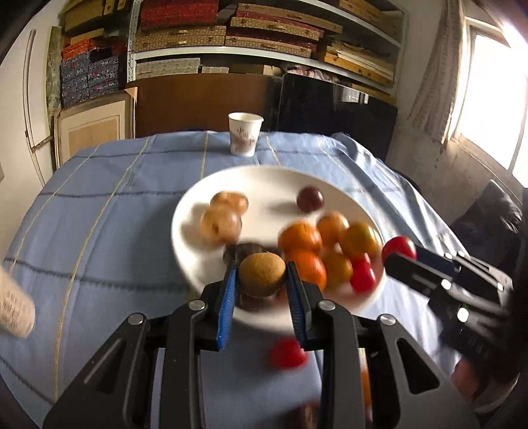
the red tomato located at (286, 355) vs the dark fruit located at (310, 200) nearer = red tomato
